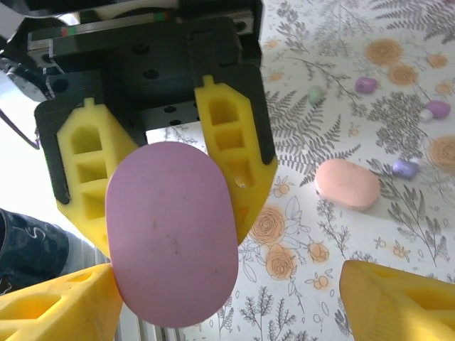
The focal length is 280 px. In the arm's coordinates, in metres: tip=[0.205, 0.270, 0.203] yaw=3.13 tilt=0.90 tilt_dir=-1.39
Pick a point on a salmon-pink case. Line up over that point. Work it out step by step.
Salmon-pink case: pixel (347, 184)
Going straight down, the gripper lands at: (233, 276)
Gap right in the picture ≈ 0.073 m
Gap up in the picture ≈ 0.088 m
Picture right, in the arm's axes = (cos(yaw), sin(yaw)) = (cos(3.13), sin(3.13)) = (-1.000, 0.012)
Picture up, in the arm's axes = (-sin(yaw), cos(yaw)) = (-0.012, -1.000)
Move = gap right × picture right + gap up × picture up = 0.073 × (-1.000, 0.012) + 0.088 × (-0.012, -1.000) = (-0.074, -0.087) m
Goal = tip + move = (0.205, 0.270) + (-0.074, -0.087) = (0.131, 0.183) m
Length of the move = √((-0.074)² + (-0.087)²) = 0.114 m
Already lined up (within 0.02 m)? 0.114 ≥ 0.02, so no
